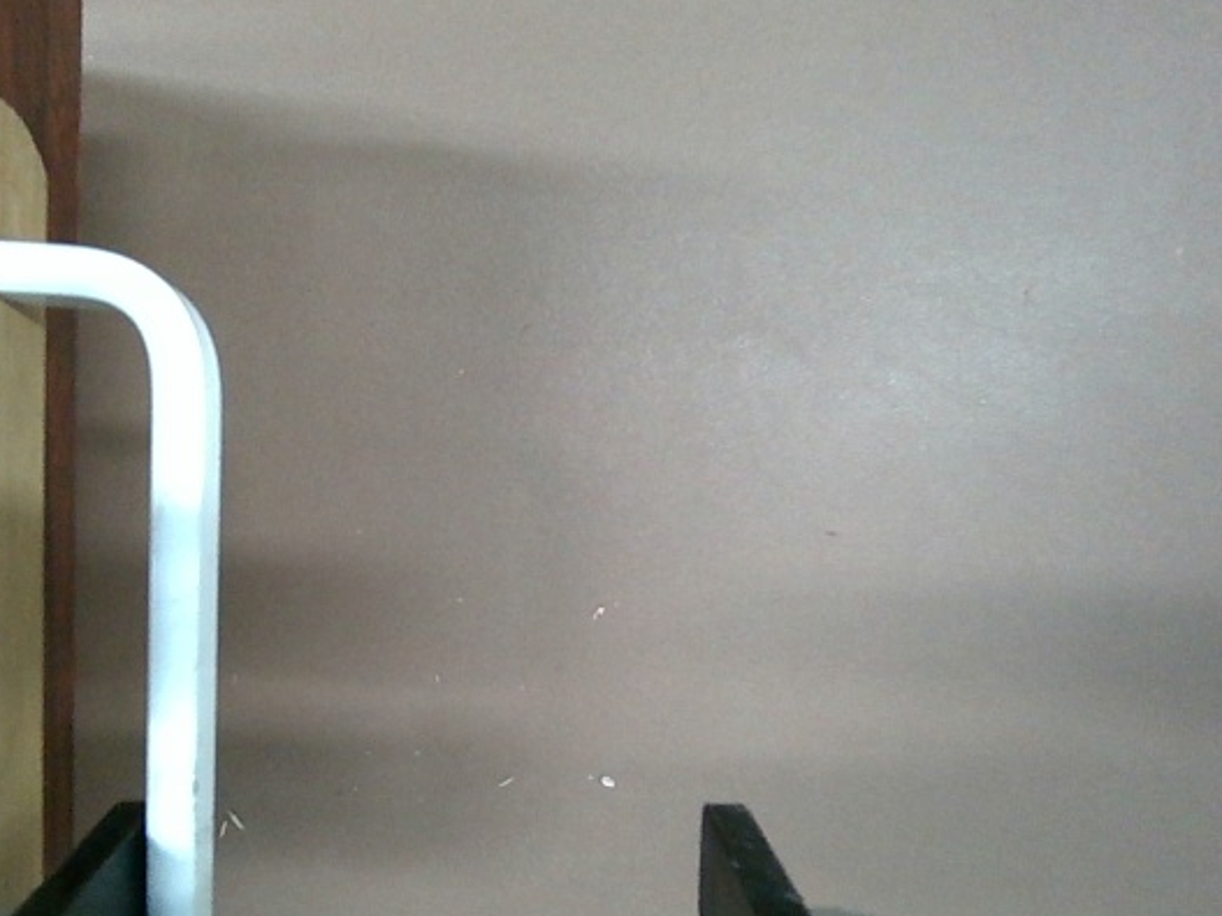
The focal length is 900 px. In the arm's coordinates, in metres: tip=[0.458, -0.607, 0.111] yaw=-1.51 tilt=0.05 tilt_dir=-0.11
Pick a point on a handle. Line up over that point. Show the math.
Handle: pixel (175, 655)
Where the gripper would land: (459, 706)
Offset right in the image ≈ -0.035 m
Offset up in the image ≈ 0.045 m
Image right, in the arm's axes = (cos(yaw), sin(yaw)) = (cos(-1.51), sin(-1.51)) = (0.061, -0.998)
Image up, in the arm's axes = (-sin(yaw), cos(yaw)) = (0.998, 0.061)
Move = offset right · image right + offset up · image up = -0.035 · (0.061, -0.998) + 0.045 · (0.998, 0.061) = (0.043, 0.038) m
New position = tip + move = (0.458, -0.607) + (0.043, 0.038) = (0.501, -0.569) m
Length of the move = √(0.043² + 0.038²) = 0.057 m
Lined up before the move (within 0.02 m)? 0.057 ≥ 0.02, so no
